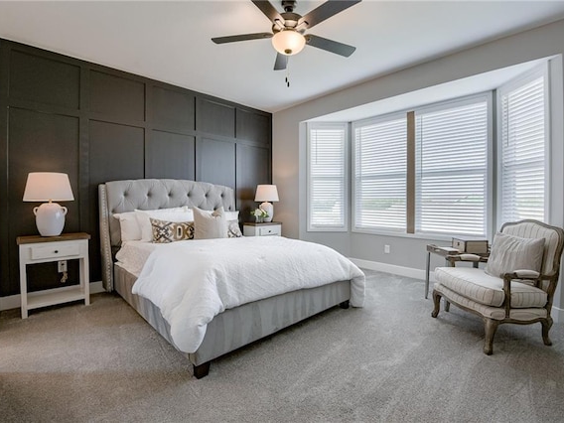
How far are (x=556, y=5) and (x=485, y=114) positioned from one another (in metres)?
1.35

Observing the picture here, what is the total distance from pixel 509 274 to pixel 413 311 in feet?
3.57

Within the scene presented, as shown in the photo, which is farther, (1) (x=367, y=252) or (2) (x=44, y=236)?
(1) (x=367, y=252)

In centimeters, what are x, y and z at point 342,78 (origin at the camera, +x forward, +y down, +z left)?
(404, -182, -83)

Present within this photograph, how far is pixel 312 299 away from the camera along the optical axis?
2723mm

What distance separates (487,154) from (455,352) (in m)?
2.63

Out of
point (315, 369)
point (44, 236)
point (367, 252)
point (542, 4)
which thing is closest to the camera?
point (315, 369)

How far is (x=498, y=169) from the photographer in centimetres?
353

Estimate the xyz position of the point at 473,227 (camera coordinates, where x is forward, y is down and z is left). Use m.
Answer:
(3.76, 0.21, -2.49)

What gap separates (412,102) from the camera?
4058 mm

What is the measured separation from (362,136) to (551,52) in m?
2.57

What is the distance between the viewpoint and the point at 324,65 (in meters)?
3.60

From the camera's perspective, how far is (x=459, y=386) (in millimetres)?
1782

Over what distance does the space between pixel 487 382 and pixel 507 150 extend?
2764 millimetres

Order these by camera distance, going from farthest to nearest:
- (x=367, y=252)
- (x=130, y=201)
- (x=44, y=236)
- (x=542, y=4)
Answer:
(x=367, y=252) → (x=130, y=201) → (x=44, y=236) → (x=542, y=4)

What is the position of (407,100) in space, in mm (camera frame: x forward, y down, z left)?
(3976, -1506, -1715)

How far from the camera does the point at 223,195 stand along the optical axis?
482 centimetres

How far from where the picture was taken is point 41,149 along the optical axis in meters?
3.33

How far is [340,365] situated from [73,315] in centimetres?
263

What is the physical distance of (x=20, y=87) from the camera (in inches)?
126

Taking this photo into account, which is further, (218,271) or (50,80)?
(50,80)

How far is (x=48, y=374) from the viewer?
6.51 feet

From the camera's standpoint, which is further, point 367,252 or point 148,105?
point 367,252
